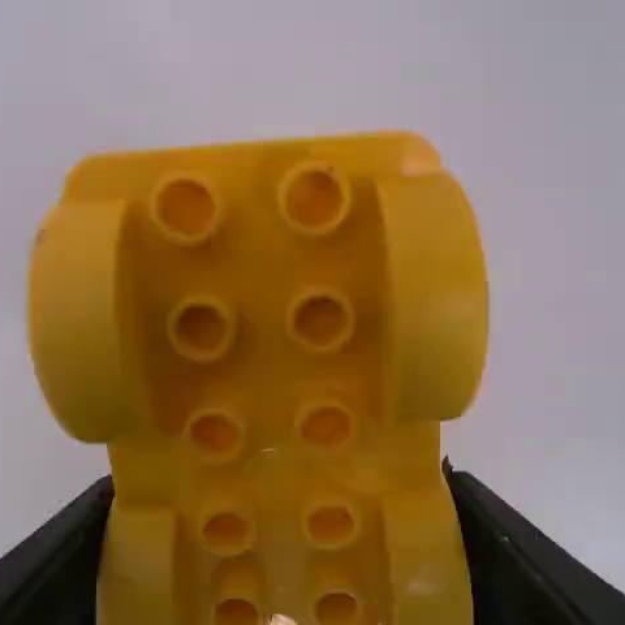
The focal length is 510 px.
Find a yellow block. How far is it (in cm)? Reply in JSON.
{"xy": [262, 378], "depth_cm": 7.3}
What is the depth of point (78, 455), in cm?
17.3
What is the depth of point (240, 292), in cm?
6.9
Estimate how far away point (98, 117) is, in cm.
16.2
